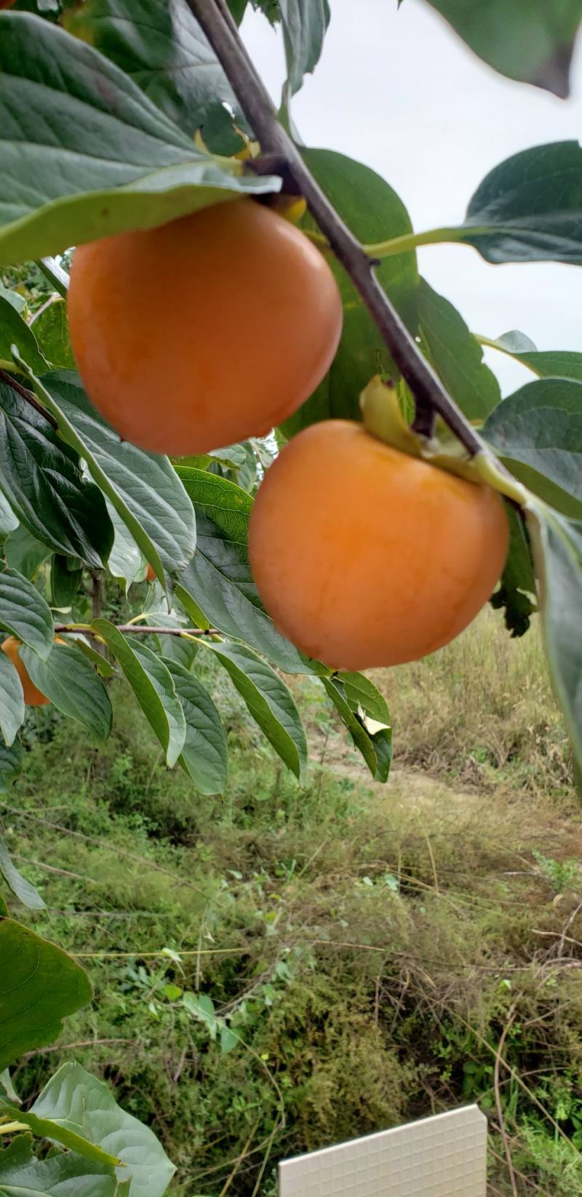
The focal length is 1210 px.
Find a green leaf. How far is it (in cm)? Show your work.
Position in the image: (393, 274)
Endpoints: (348, 418), (369, 169)
Apparent size = sqrt((369 - 348)^2 + (418 - 169)^2) = 250 px
Physical size ≈ 7.8 cm
Depth = focal length * physical size / apparent size = 1210 * 7.8 / 250 = 37.8 cm
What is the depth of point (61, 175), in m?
0.26
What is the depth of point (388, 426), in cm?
29.9
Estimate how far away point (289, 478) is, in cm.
29.5
